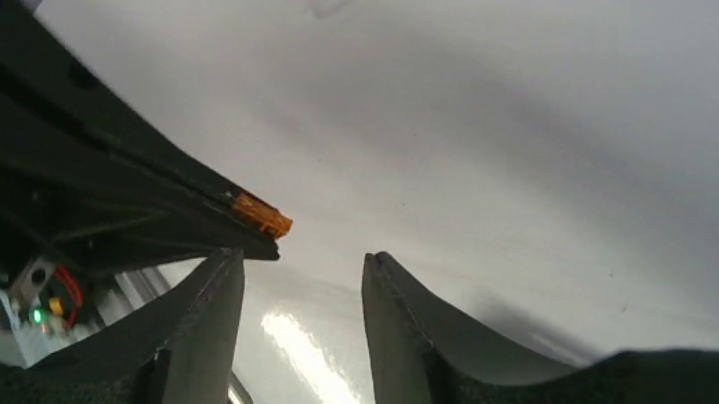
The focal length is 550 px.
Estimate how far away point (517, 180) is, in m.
0.310
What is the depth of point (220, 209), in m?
0.173
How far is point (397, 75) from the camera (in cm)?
36.7
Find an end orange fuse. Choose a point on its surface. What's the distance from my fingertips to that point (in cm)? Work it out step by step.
Where the fingertips would meet: at (291, 261), depth ≈ 14.9 cm
End orange fuse: at (273, 223), depth ≈ 17.6 cm
Ahead = object depth - fingertip depth = 17.6 - 14.9 = 2.7 cm
Right of the fingertips ≈ -0.7 cm
Down from the fingertips ≈ -0.9 cm
Distance = sqrt(ahead^2 + right^2 + down^2) = sqrt(2.7^2 + (-0.7)^2 + (-0.9)^2) = 2.9 cm
